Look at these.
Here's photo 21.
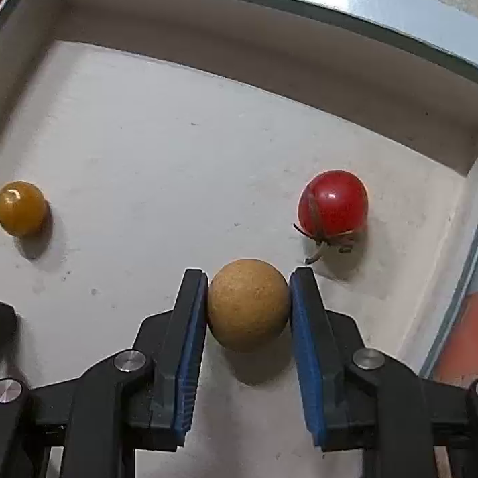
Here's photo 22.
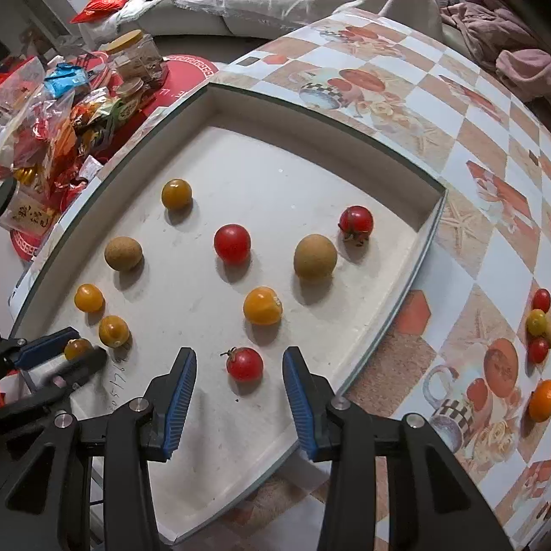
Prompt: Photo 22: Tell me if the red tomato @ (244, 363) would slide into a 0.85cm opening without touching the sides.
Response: No

